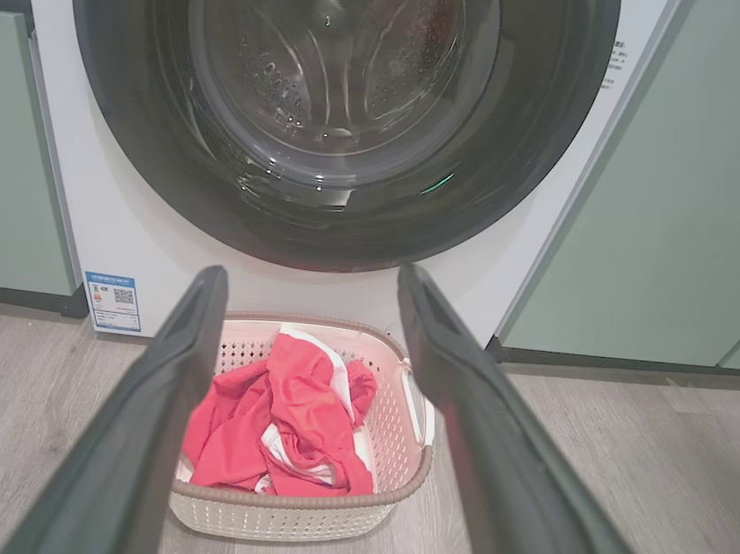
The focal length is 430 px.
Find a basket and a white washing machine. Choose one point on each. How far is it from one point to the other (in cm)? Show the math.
Basket: pixel (296, 524), depth: about 44.9 cm
White washing machine: pixel (339, 86), depth: about 48.0 cm
Gap across the image: about 47.7 cm
Depth gap = 48.0 - 44.9 = 3.1 cm
Straight-line distance = sqrt(gap across the image^2 + depth gap^2) = sqrt(47.7^2 + 3.1^2) = 47.8 cm
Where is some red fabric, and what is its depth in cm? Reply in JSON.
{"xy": [276, 392], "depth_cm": 51.2}
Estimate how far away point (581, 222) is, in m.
0.56
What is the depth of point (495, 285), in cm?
60.7
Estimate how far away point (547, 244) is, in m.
0.59
